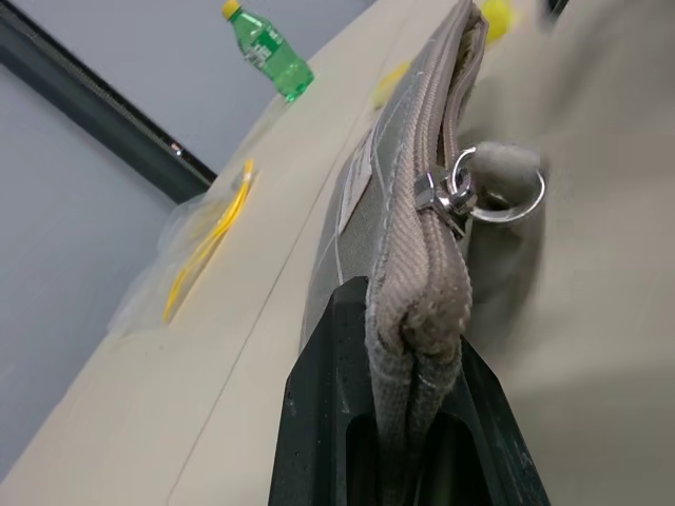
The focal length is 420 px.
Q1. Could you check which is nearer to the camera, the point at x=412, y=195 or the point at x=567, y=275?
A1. point at x=412, y=195

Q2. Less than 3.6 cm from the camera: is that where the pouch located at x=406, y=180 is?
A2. no

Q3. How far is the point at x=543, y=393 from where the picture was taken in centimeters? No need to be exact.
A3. 11

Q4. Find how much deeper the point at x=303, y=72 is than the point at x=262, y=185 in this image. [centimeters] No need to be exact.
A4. 13

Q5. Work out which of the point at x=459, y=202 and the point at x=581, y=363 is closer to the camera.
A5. point at x=459, y=202

